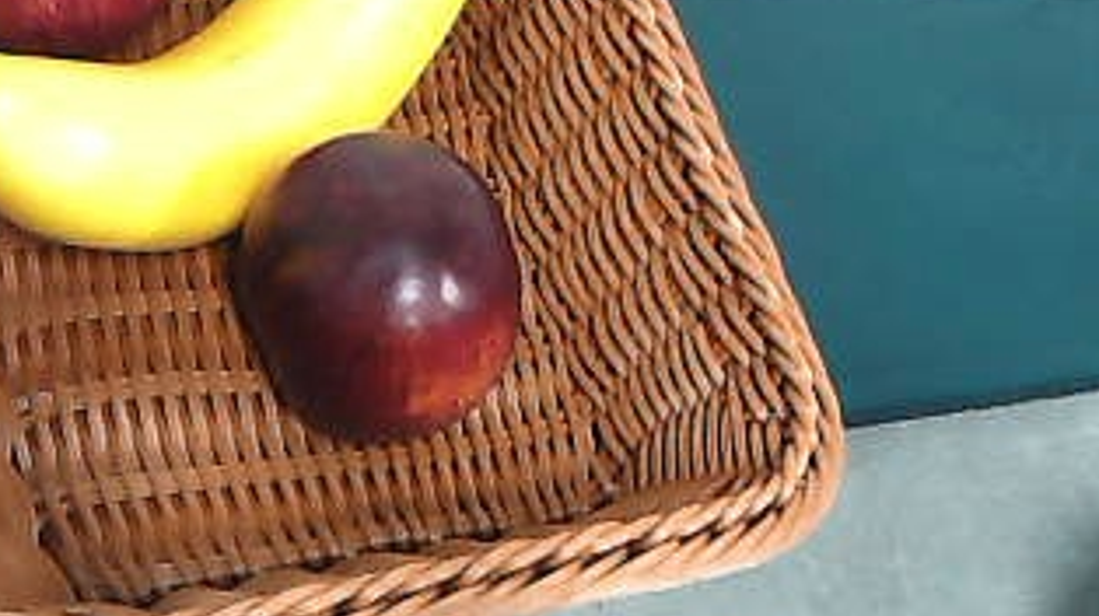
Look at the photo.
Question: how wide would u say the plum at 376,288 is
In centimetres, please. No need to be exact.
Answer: 6 centimetres.

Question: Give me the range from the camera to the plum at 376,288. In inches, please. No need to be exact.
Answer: 13 inches.

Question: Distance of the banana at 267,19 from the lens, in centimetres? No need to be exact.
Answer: 35 centimetres.

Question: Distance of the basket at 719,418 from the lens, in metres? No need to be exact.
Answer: 0.36 metres.

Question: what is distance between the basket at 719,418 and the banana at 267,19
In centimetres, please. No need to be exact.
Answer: 13 centimetres.

